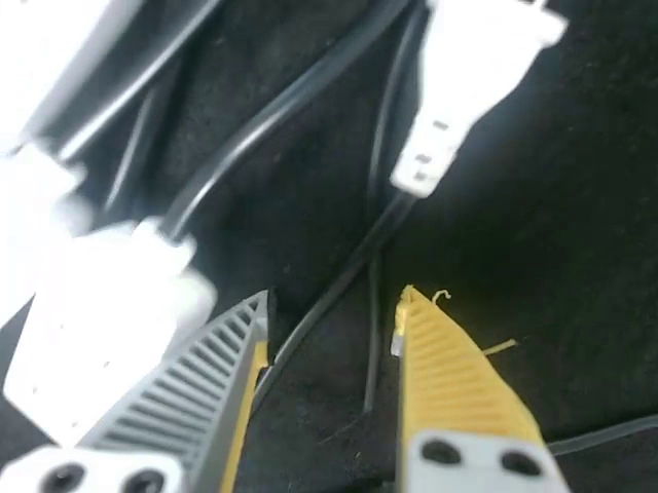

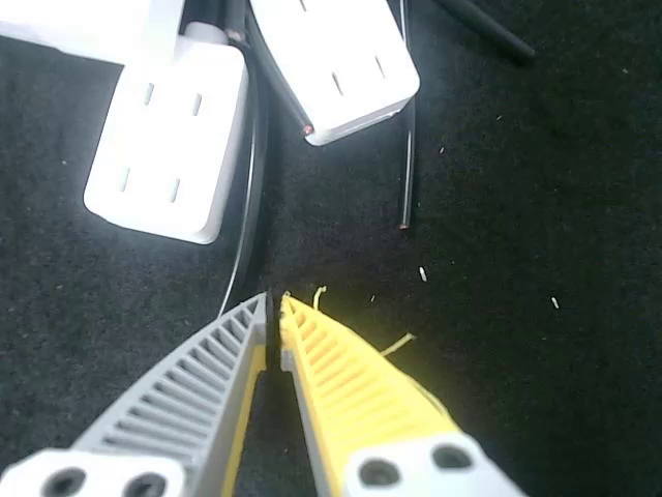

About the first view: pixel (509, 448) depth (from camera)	79mm
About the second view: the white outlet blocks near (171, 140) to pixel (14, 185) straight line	58mm
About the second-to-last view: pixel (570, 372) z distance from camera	139mm
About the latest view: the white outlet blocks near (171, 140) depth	135mm
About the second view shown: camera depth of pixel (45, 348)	147mm
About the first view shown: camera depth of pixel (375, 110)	108mm
